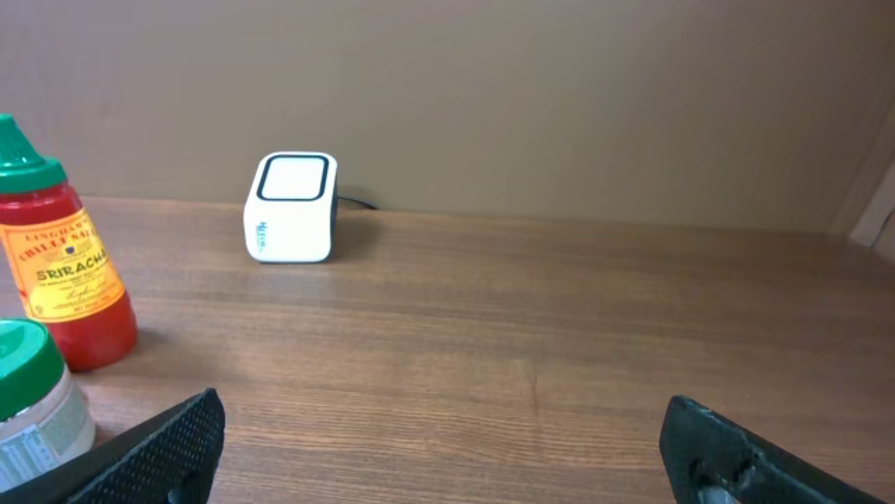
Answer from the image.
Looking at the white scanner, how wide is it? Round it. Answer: 4 in
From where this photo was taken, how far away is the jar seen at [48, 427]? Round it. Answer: 10 in
